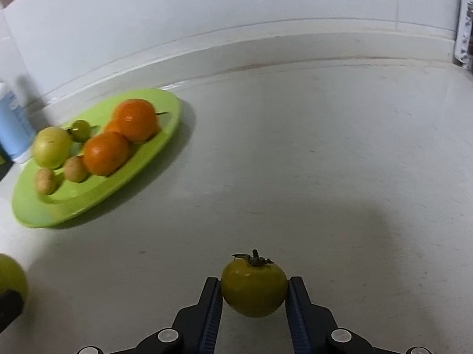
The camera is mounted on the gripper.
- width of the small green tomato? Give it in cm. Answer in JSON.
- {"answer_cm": 2.9}
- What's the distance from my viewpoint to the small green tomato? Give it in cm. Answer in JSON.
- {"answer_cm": 10.8}
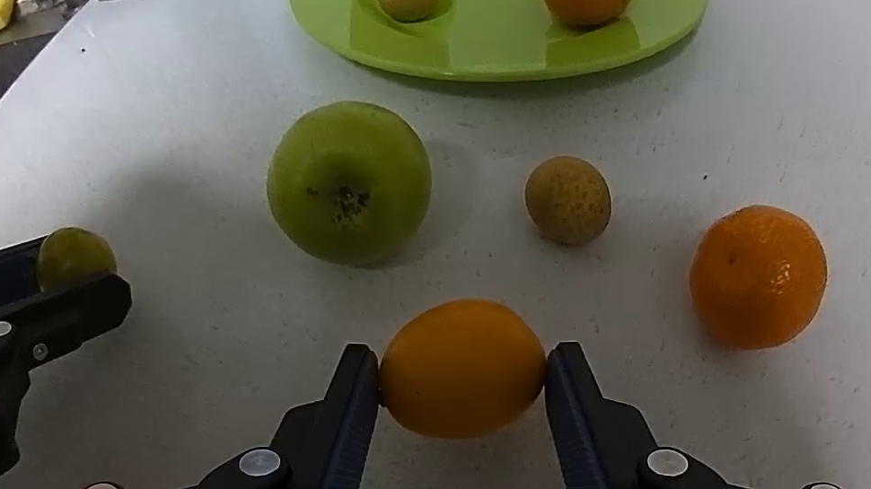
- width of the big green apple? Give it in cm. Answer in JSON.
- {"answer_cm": 4.8}
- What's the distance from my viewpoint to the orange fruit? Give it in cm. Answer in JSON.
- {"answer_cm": 11.2}
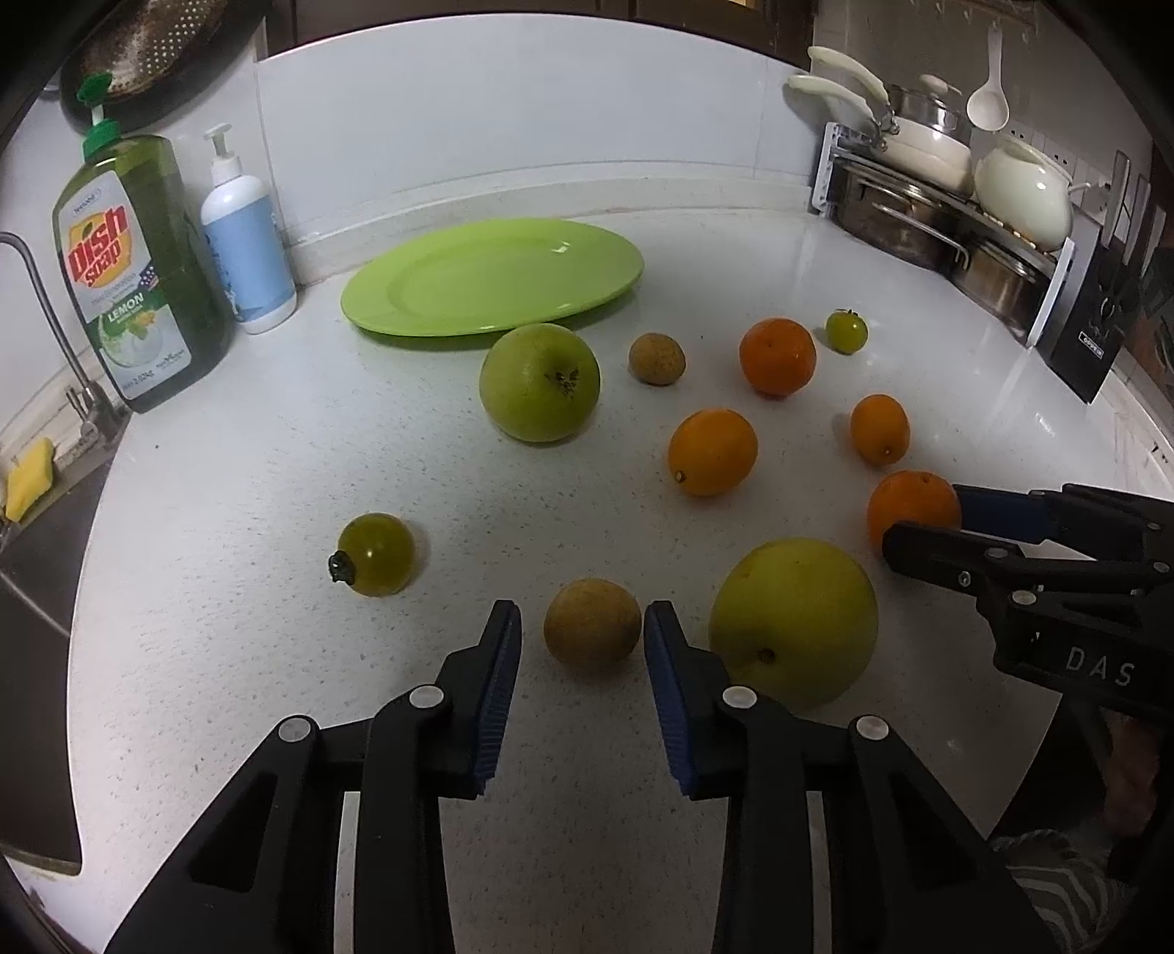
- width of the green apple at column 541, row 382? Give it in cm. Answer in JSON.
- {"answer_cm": 4.9}
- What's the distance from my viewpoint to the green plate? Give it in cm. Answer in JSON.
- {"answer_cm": 30.8}
